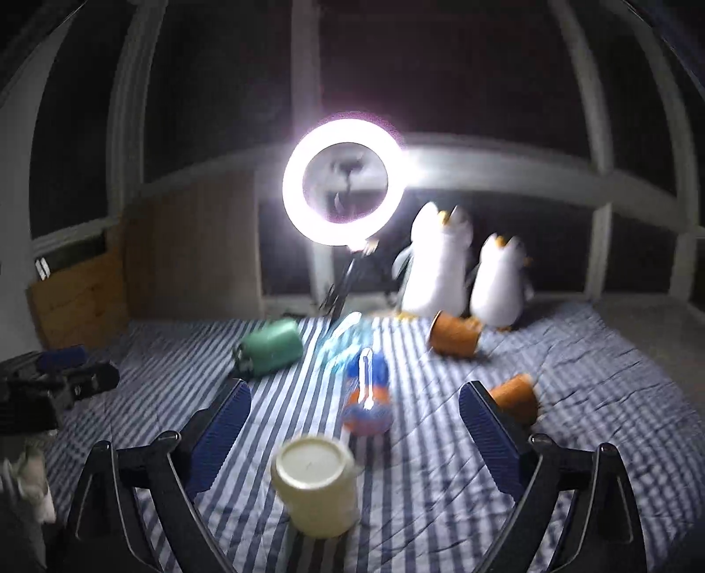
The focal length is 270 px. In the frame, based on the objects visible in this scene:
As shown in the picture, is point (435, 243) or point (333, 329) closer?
point (333, 329)

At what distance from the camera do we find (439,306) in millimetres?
597

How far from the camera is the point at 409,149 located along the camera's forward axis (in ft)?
1.808

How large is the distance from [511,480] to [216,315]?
28.87 inches

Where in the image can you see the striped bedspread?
(573, 441)

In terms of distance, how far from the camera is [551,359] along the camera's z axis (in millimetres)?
390

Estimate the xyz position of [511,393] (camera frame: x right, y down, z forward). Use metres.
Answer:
(0.188, 0.105, 0.274)

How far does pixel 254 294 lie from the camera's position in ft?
2.105

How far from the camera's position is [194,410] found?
1.177 feet

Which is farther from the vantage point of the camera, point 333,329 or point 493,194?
point 493,194

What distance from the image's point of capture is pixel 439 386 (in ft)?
1.296

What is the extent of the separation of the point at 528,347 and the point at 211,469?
1.771 ft

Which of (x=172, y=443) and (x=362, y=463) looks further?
(x=362, y=463)

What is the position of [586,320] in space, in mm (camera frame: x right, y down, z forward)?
(515, 33, 441)

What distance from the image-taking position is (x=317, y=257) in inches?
27.25

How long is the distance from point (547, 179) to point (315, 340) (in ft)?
2.339

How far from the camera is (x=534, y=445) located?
62 mm

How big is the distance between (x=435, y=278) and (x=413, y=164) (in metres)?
0.273
